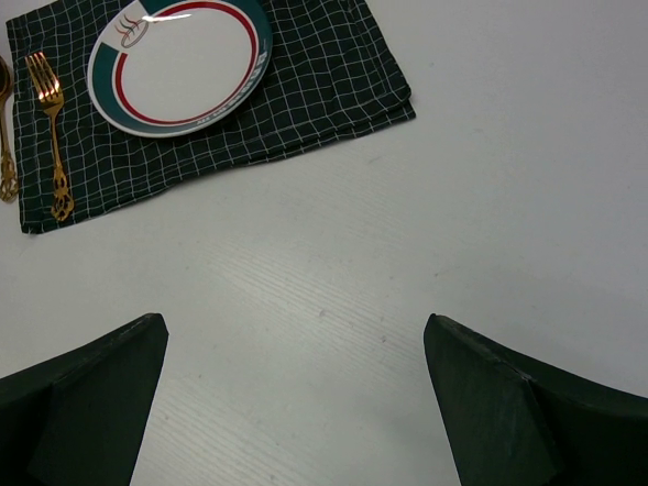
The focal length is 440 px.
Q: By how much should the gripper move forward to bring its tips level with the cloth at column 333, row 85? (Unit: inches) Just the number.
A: 12.7
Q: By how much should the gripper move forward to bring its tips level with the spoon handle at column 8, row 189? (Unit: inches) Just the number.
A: 10.6
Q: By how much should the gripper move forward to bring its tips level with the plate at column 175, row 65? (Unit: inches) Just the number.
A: 14.8
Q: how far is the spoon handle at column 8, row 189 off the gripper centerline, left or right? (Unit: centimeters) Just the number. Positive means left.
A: +30.0
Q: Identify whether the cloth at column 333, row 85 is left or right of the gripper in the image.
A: right
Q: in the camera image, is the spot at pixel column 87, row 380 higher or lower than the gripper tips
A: lower
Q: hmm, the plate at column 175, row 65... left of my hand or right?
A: left
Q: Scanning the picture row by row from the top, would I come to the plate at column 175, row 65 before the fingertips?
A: yes
